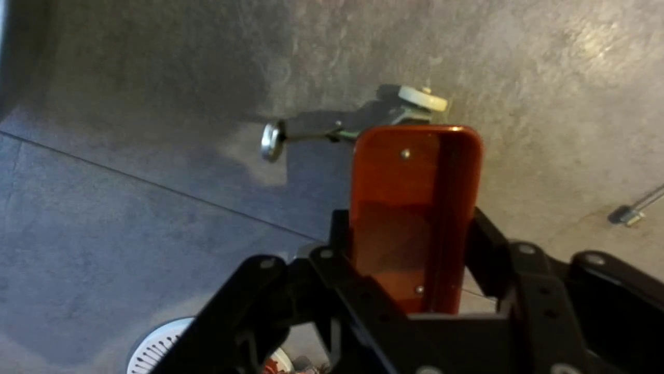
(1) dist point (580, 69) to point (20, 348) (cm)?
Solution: 34.3 cm
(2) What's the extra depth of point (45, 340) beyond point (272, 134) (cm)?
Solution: 5.6 cm
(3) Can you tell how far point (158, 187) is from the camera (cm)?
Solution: 19.3 cm
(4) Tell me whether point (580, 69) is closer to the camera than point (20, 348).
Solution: Yep
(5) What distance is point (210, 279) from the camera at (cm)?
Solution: 21.1 cm
